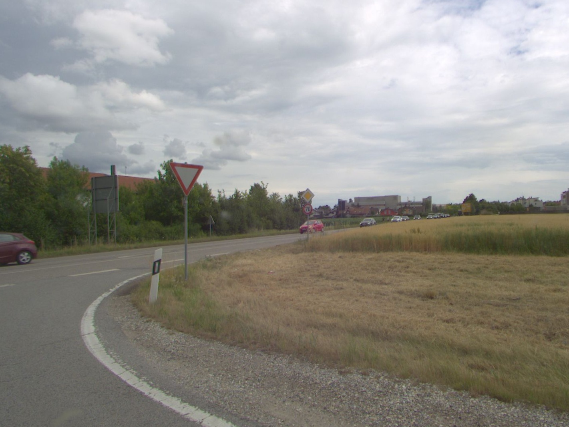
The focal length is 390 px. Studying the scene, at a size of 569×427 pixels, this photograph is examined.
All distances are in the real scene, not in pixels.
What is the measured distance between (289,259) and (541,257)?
29.7 ft

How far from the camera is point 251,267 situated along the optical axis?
40.3 feet

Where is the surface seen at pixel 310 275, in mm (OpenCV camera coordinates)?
(684, 1567, 10254)

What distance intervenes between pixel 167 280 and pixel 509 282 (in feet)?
26.8

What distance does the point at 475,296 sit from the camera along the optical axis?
742 centimetres

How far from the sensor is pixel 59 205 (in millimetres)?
32266

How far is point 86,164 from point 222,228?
15.1m

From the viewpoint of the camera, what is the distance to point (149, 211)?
153ft

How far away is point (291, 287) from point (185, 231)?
35478 millimetres

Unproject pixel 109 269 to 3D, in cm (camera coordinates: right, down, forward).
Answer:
(-549, 171, 1294)

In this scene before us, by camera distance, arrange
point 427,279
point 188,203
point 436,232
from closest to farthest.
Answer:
point 427,279 → point 436,232 → point 188,203

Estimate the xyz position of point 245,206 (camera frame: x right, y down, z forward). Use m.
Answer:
(-5.09, -0.81, 52.89)

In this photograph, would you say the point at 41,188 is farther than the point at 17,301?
Yes

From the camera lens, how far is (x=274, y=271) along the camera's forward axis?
11314mm

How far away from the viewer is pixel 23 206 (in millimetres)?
29251

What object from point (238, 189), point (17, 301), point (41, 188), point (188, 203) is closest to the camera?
point (17, 301)

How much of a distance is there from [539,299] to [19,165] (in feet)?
109

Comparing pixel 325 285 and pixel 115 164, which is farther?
pixel 115 164

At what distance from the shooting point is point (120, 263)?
15.1m

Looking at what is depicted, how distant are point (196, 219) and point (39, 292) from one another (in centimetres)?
3900

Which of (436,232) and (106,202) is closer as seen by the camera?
(436,232)

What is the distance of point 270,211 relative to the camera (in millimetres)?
60201

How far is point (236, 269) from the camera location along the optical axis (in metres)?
12.3
